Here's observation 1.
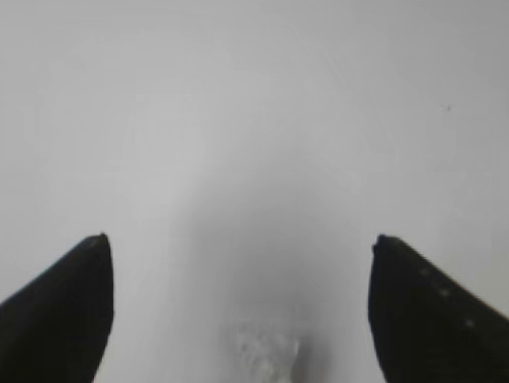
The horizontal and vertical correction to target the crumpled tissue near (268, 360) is 2.2 cm to the right and 19.7 cm down.
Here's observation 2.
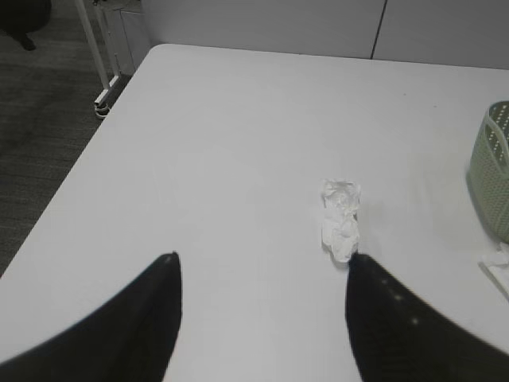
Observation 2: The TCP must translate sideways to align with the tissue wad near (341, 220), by 8.8 cm to the right.
